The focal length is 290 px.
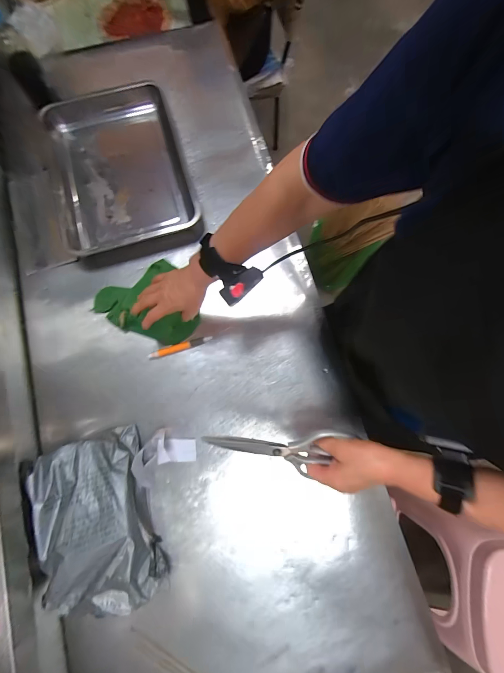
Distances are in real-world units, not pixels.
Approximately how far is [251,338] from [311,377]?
0.14 metres

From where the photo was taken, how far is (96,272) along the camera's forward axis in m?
0.62

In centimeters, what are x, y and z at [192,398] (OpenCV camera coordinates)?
(-11.6, 11.9, 56.2)

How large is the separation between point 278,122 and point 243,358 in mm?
1259

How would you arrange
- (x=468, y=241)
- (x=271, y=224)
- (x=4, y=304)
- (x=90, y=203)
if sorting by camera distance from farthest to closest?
(x=90, y=203)
(x=4, y=304)
(x=271, y=224)
(x=468, y=241)

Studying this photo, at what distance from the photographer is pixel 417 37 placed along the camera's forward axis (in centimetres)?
19.2

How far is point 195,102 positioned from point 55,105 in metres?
0.32

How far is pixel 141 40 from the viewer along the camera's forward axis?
0.76 meters

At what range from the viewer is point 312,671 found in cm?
46.5

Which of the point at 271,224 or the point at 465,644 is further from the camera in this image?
the point at 465,644

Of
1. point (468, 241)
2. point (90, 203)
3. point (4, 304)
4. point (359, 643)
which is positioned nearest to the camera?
point (468, 241)

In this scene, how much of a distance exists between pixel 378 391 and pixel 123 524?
17.47 inches

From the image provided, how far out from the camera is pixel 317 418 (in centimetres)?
54.8

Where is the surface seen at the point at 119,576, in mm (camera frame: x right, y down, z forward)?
(-196, 355, 429)

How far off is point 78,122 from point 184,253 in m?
0.42

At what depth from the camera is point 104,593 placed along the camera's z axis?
1.423ft

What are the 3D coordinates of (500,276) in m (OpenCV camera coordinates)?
(0.156, -0.038, 0.181)

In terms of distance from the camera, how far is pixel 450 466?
12.86 inches

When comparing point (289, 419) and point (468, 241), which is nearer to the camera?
point (468, 241)

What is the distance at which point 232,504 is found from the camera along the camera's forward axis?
51.8cm

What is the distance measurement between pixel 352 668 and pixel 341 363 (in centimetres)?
49.5

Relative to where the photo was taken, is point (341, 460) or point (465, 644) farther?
point (465, 644)

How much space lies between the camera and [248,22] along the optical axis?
90.4cm
